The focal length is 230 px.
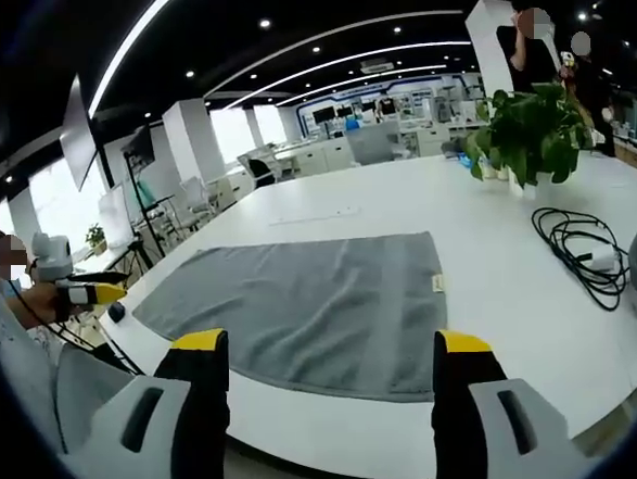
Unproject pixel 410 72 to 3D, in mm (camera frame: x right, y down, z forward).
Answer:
(2602, -4741, 4805)

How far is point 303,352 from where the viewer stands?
0.271m

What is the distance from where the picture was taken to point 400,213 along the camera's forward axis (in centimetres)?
54.2

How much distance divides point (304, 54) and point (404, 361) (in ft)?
17.735

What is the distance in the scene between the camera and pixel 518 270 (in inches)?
10.00

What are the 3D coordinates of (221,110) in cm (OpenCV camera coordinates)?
(-255.8, -334.2, 488.4)

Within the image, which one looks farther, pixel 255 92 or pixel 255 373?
pixel 255 92

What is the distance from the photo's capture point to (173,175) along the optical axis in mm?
4205

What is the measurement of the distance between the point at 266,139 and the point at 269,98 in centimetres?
134.7

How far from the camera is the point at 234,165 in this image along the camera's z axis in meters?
4.965

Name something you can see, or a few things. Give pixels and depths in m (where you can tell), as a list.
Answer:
- potted green plant [525,130]
- towel [314,304]: 0.348 m
- coiled black cable [580,250]
- small tag [438,282]: 0.305 m

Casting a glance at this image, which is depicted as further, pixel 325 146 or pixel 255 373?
pixel 325 146

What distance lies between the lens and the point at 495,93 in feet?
1.097

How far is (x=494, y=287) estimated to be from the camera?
0.831 ft

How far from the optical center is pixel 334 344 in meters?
0.270

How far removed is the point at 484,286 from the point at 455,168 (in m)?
0.641

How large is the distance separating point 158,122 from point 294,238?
559.8 cm

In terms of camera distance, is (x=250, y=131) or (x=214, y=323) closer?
(x=214, y=323)
